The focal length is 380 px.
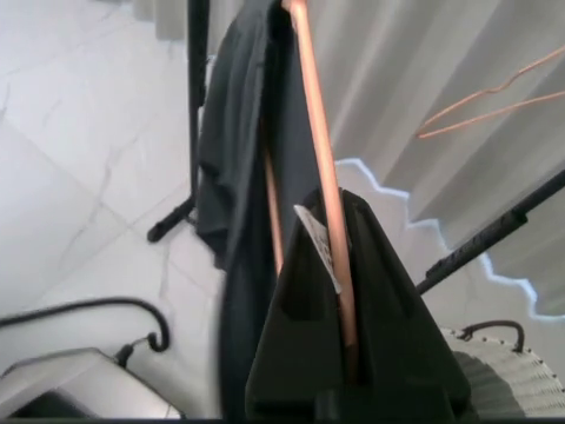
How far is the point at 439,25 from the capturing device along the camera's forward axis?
1.035 metres

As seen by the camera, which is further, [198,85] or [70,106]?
[70,106]

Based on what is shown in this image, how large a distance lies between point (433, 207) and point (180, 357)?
100.1 centimetres

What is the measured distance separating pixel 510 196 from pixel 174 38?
4.960 ft

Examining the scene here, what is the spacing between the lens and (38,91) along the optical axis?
1454 mm

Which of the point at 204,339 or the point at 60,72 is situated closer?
the point at 204,339

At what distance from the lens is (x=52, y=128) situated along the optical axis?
54.52 inches

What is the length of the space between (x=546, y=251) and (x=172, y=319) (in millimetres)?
1242

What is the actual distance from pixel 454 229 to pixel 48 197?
1421 mm

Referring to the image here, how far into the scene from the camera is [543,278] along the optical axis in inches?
52.64

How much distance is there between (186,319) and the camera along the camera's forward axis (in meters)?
1.142

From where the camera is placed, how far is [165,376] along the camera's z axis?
1054mm

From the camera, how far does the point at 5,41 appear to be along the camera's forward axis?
60.66 inches

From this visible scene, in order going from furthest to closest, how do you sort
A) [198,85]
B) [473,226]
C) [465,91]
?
[473,226] → [465,91] → [198,85]

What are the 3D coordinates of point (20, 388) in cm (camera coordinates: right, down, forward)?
(-49.6, 33.4, 73.6)

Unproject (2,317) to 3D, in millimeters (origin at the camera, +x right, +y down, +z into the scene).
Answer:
(-751, 284, 1048)

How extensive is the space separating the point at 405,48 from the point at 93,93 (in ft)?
3.821

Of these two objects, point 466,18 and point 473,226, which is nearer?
point 466,18

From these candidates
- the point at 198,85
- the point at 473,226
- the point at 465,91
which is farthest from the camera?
the point at 473,226

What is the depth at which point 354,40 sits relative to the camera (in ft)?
4.068

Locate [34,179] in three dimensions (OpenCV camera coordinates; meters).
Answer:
(-0.809, -0.106, 1.274)

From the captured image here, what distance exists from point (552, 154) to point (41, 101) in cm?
171.5

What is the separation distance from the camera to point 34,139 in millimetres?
1348
